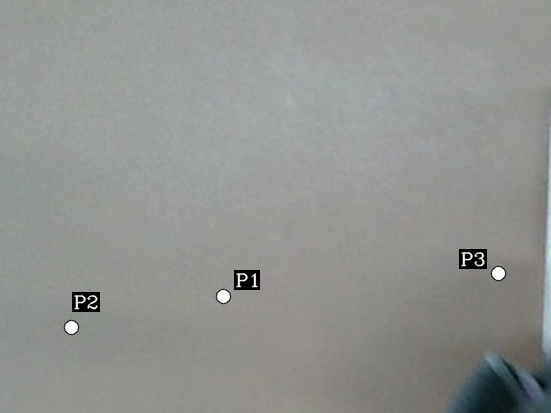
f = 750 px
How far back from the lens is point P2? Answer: Approx. 47.1cm
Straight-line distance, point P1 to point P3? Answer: Approx. 15.7cm
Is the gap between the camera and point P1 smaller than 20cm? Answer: No
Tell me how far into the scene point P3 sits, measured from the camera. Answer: Approx. 38.1cm
